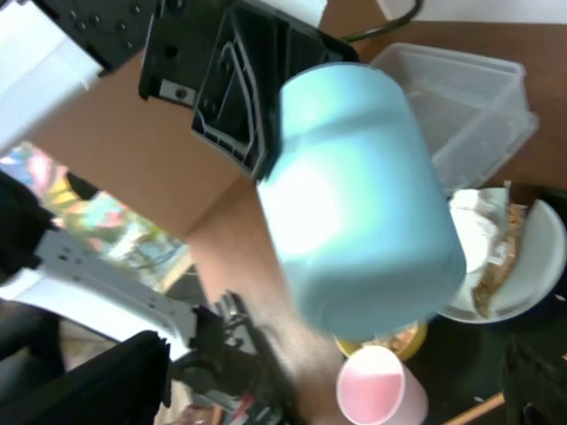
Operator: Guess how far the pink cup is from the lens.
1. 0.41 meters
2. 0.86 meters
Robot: 1
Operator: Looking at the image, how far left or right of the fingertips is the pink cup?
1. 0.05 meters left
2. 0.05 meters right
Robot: 2
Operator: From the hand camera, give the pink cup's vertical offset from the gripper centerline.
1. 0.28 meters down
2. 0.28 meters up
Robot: 1
